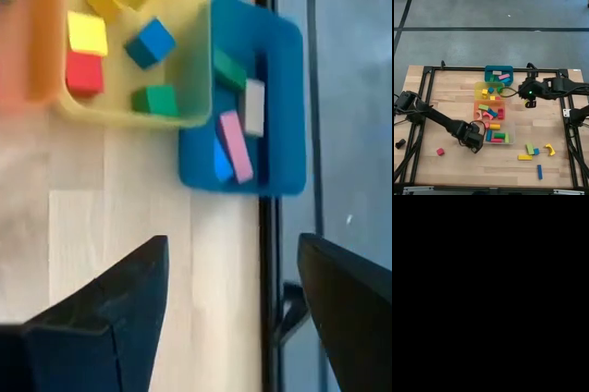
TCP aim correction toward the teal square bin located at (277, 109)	right 8.2 cm, up 0.7 cm
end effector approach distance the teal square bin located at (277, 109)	32.0 cm
